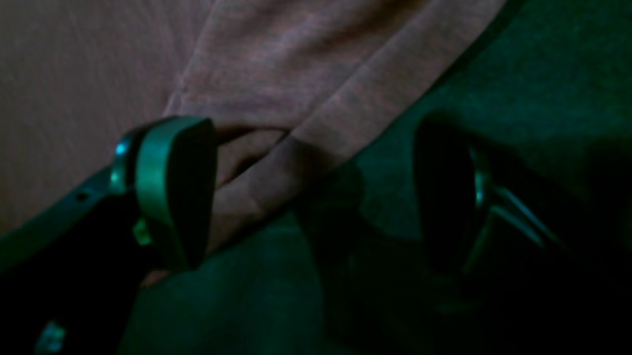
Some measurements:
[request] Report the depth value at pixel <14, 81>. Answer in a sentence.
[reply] From where the picture was taken, pixel <14, 81> is about 27.2 centimeters away.
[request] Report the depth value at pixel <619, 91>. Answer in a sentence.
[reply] From where the picture was taken, pixel <619, 91> is about 8.4 centimeters away.
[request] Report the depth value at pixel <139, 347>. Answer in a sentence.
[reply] From where the picture was taken, pixel <139, 347> is about 24.9 centimeters away.
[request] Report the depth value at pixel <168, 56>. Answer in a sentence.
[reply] From where the picture was taken, pixel <168, 56> is about 16.5 centimeters away.
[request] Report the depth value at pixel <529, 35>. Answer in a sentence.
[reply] From where the picture was taken, pixel <529, 35> is about 9.0 centimeters away.
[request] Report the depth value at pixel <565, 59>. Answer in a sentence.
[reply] From where the picture was taken, pixel <565, 59> is about 8.8 centimeters away.
